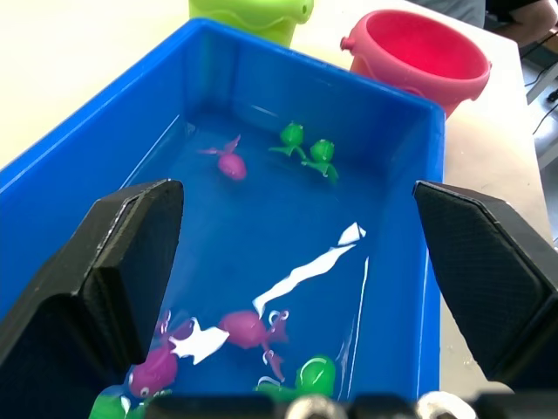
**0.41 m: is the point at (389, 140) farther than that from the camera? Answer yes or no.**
No.

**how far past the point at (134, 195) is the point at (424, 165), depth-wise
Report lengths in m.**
Roughly 0.135 m.

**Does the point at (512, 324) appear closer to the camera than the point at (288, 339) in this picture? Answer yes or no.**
Yes.

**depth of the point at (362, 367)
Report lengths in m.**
Roughly 0.169 m.

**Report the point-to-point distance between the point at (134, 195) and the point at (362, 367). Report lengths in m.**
Roughly 0.145 m.

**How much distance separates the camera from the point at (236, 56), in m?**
Roughly 0.257 m.

